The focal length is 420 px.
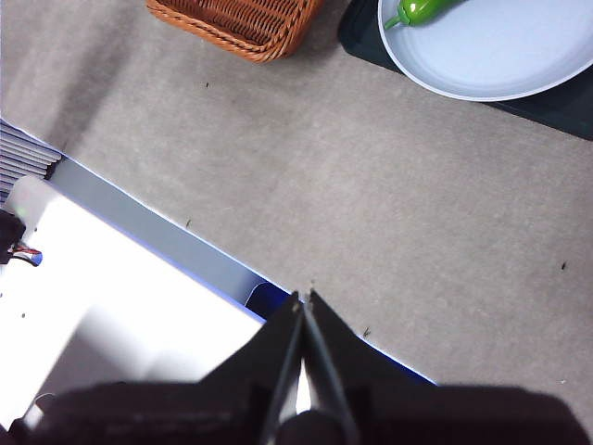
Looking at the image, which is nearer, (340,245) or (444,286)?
(444,286)

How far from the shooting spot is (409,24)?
1.235 ft

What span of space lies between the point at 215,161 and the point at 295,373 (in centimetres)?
37.1

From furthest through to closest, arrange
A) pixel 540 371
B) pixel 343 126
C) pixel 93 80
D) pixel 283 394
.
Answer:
pixel 93 80, pixel 343 126, pixel 540 371, pixel 283 394

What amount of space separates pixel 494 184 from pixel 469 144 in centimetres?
4.2

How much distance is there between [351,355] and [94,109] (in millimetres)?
542

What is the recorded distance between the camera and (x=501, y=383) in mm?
319

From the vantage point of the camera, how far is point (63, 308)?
19.15 inches

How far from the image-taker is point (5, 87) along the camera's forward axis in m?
0.598

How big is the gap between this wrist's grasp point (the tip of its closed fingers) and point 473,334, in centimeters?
25.5

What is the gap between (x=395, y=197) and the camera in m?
0.374

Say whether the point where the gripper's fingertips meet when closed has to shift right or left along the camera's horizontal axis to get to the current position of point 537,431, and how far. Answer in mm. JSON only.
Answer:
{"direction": "right", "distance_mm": 29}

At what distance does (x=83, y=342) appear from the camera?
1.525ft

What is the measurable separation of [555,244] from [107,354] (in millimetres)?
444

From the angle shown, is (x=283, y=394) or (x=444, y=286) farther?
(x=444, y=286)

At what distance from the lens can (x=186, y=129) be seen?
1.544ft

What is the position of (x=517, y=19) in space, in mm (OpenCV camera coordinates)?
(183, -173, 360)

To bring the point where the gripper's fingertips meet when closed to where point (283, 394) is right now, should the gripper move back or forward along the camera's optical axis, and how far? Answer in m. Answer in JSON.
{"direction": "back", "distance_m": 0.034}

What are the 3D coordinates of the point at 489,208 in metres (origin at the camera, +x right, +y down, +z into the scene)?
(0.153, -0.011, 0.345)

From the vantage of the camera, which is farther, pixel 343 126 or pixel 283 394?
pixel 343 126

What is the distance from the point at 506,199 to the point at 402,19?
0.184 metres

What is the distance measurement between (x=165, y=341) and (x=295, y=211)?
19.3 cm

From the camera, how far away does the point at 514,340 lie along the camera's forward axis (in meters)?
0.321

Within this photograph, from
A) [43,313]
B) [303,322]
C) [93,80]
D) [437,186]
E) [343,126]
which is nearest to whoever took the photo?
[303,322]

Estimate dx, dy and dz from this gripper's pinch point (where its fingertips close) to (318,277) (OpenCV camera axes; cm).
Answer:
(1.2, 2.3, 26.2)

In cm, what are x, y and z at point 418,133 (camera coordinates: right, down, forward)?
(10.3, -8.0, 37.8)

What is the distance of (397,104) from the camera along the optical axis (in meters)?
0.391
